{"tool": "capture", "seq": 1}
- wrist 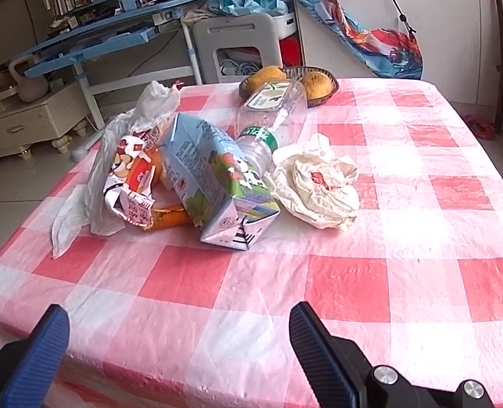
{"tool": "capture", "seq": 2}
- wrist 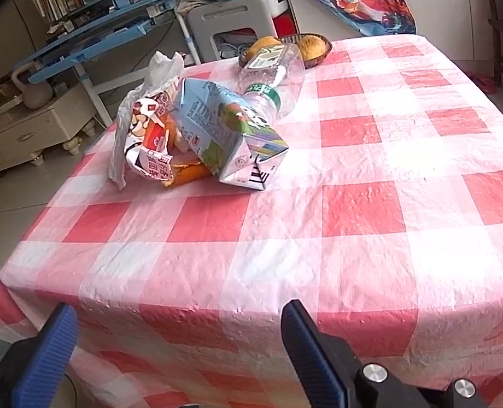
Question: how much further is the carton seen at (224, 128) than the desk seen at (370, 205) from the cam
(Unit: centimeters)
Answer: roughly 3.7 cm

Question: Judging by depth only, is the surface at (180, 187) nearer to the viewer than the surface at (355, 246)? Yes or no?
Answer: no

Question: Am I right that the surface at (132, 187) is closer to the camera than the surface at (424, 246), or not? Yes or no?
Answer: no

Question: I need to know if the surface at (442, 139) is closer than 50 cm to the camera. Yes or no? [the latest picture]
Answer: yes

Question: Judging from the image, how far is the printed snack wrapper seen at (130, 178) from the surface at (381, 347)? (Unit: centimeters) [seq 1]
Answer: roughly 20.7 cm

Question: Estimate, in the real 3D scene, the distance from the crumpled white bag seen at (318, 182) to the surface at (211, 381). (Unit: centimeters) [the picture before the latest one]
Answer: roughly 15.8 cm

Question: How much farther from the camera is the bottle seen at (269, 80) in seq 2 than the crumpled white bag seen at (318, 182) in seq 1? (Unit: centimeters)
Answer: 6.7 cm

